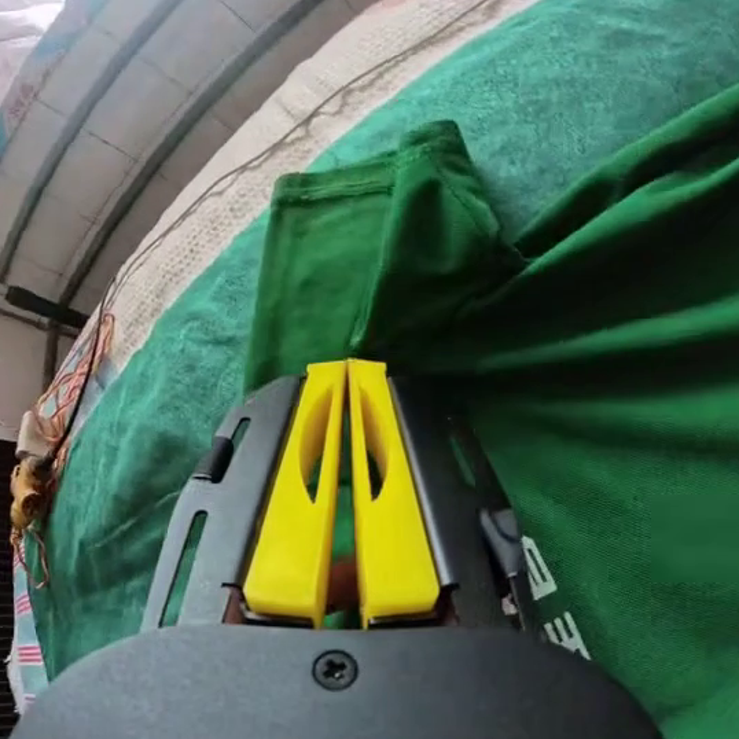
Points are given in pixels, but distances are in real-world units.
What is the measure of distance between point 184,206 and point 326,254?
35.4cm

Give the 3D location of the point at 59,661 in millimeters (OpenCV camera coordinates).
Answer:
(-462, 443, 361)

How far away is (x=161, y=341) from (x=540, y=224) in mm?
356

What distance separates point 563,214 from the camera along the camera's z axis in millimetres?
186

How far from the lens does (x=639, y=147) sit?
0.549ft

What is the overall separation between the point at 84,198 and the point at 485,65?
1.20m

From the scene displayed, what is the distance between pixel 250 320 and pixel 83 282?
1265 millimetres

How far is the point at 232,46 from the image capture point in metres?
0.78

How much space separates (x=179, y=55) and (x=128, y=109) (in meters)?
0.20

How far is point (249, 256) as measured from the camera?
32.2cm

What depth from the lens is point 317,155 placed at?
0.32m

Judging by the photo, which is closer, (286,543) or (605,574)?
(286,543)

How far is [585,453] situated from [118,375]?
1.574 ft

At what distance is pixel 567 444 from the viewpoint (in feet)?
0.56

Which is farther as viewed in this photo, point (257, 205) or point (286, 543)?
point (257, 205)

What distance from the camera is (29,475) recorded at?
413 millimetres

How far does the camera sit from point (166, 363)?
1.120 feet

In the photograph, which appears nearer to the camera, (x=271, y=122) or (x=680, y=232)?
(x=680, y=232)

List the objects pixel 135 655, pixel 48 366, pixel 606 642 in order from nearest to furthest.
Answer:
pixel 135 655 < pixel 606 642 < pixel 48 366

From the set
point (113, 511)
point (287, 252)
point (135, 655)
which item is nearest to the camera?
point (135, 655)

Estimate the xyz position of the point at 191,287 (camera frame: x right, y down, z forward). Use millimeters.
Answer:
(-179, -83, 361)

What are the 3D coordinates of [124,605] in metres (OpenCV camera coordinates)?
(-0.262, 0.255, 0.319)

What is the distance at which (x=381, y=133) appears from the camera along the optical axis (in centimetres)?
27.9
